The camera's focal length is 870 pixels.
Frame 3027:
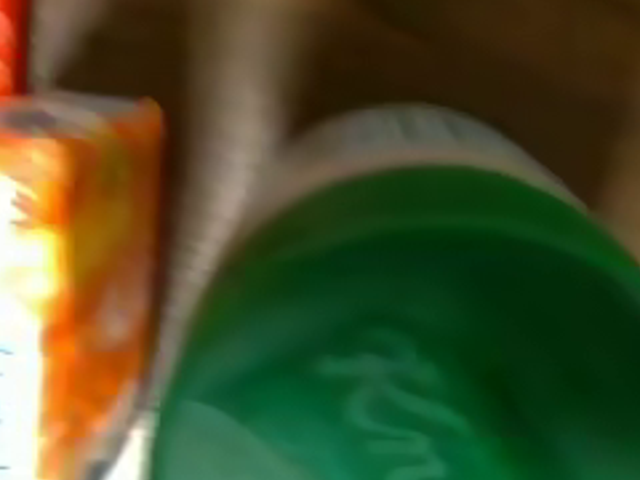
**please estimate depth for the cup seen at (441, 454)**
It's roughly 92 mm from the lens.

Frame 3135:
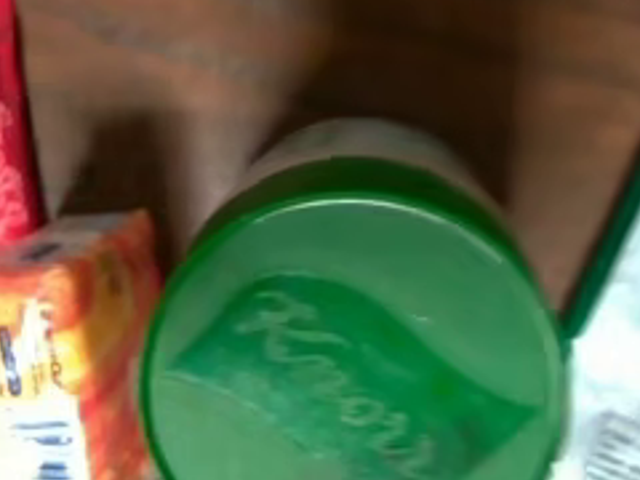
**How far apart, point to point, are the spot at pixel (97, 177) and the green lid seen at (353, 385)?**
Estimated: 106 mm.

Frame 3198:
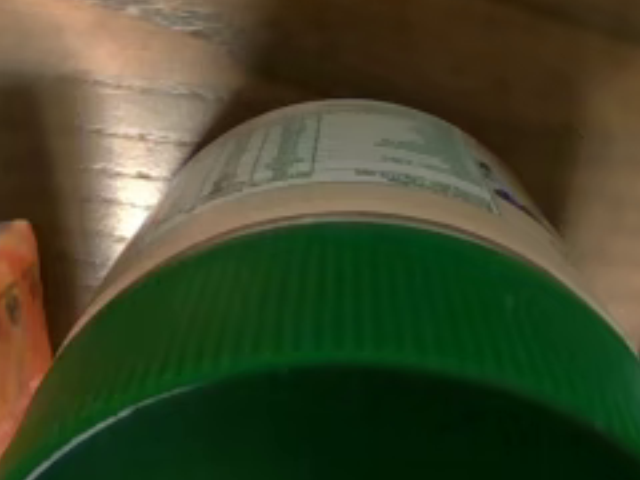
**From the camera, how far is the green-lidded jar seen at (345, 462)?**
Maybe 60 mm.

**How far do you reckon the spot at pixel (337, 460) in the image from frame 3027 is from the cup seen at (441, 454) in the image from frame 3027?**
11 mm or so.

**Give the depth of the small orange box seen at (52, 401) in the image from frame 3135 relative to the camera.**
Approximately 169 mm.

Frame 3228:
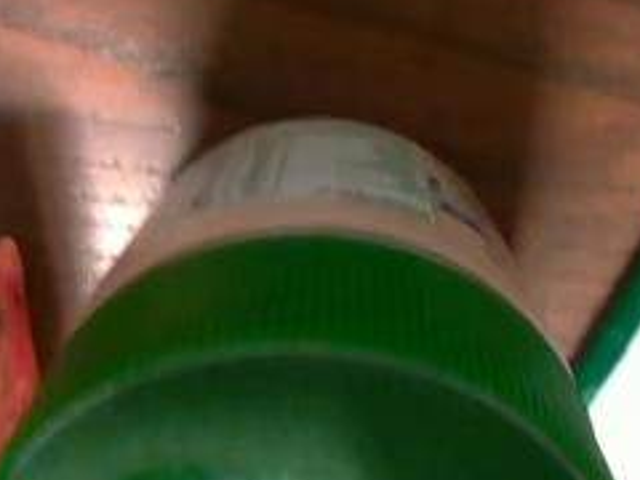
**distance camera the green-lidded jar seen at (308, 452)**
Looks like 75 mm.

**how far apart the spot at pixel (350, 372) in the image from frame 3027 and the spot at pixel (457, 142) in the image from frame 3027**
50 mm

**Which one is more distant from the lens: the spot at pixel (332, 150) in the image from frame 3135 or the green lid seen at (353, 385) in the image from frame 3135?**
The spot at pixel (332, 150) in the image from frame 3135, it's more distant.

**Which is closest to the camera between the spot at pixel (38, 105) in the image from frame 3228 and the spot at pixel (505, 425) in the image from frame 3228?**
That would be the spot at pixel (505, 425) in the image from frame 3228.

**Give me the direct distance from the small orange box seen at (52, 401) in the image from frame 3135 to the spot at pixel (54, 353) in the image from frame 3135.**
Looks like 10 mm.

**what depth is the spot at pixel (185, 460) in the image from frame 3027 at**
Its depth is about 94 mm.

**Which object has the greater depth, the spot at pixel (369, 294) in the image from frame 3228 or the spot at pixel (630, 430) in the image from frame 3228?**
That's the spot at pixel (630, 430) in the image from frame 3228.

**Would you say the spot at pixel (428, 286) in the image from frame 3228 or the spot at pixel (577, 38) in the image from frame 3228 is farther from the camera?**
It's the spot at pixel (577, 38) in the image from frame 3228.

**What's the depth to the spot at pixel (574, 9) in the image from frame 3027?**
Close to 160 mm.

